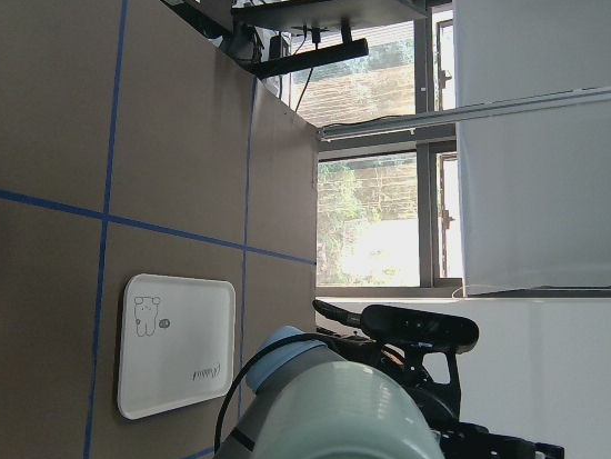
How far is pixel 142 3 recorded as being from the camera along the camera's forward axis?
86.0 centimetres

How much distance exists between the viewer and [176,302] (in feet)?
2.93

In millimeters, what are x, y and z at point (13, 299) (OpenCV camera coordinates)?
(-351, 84, 622)

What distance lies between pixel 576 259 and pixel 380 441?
257.1cm

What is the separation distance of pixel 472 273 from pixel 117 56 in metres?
2.16

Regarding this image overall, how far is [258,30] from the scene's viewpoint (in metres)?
1.35

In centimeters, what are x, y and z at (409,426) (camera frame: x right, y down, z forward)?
(2.8, 5.2, 13.7)

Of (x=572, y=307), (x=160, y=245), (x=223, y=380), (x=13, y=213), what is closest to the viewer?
(x=13, y=213)

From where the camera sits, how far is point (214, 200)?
1.02 metres

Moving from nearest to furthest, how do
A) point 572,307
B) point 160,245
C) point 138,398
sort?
point 138,398 < point 160,245 < point 572,307

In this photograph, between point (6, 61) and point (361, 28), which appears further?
point (361, 28)

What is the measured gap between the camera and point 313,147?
149.2 cm

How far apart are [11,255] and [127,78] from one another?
341 millimetres

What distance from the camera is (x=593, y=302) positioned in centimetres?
222.6

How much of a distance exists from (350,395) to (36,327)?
0.62m

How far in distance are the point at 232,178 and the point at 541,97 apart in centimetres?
83.1

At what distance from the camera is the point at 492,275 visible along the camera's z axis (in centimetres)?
253.3

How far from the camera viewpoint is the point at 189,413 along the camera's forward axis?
91.7 cm

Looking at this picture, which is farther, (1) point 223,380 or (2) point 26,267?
(1) point 223,380

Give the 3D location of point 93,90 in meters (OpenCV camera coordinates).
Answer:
(-0.309, -0.203, 0.756)

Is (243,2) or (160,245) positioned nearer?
(160,245)

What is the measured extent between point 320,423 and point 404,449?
0.85 inches

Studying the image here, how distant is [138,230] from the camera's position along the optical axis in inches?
32.49
